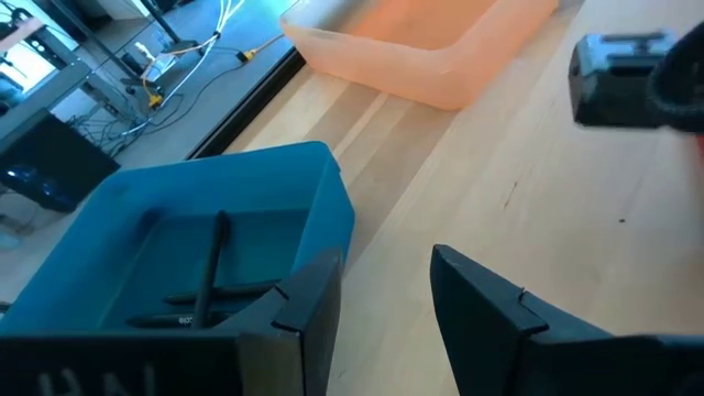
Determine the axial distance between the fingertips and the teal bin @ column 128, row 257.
0.210 m.
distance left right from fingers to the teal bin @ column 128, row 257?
Left 0.234 m.
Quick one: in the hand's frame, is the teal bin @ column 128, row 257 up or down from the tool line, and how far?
Down 0.115 m.
